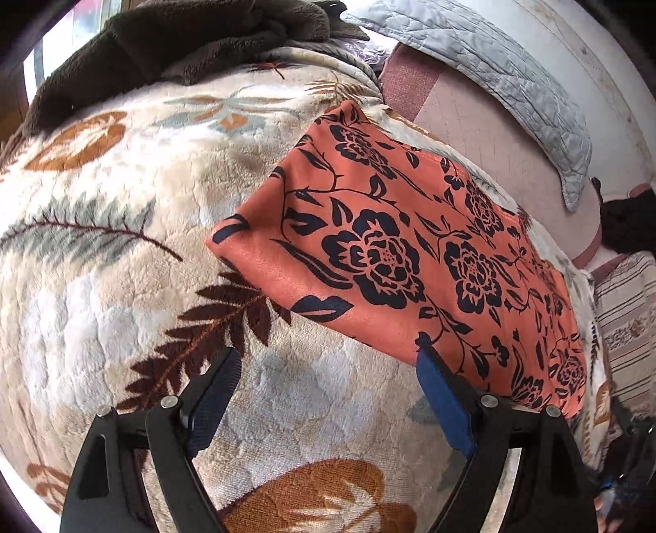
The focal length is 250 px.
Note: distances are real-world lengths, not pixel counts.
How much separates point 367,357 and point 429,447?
0.09 metres

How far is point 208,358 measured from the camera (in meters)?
0.12

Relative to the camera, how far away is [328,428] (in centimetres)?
12.7

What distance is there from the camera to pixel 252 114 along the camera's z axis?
0.705 feet

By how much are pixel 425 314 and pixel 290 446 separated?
0.368 ft

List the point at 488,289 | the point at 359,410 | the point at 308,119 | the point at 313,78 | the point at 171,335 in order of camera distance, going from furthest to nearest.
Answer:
the point at 313,78 → the point at 308,119 → the point at 488,289 → the point at 359,410 → the point at 171,335

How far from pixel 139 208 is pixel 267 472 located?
186mm

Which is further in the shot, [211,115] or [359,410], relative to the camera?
[211,115]

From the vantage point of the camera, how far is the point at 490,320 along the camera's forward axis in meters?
0.17

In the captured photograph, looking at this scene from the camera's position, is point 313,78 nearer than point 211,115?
No

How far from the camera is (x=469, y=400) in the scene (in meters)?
0.07

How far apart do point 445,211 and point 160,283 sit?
251mm

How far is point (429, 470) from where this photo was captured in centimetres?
13.1

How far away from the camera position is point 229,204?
0.520 ft

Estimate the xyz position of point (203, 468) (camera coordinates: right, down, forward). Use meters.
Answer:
(-0.065, 0.098, 0.093)

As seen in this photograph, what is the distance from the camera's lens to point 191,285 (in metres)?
0.13

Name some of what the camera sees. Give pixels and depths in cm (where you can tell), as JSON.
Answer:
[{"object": "deep-piled plush fleece blanket", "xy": [123, 246], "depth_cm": 12.2}, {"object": "orange floral garment", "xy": [410, 263], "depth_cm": 16.8}, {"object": "quilted grey cover", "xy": [513, 82]}, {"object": "brown throw", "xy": [164, 45]}]

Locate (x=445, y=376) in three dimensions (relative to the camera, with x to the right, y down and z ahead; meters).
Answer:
(0.046, 0.037, 0.085)
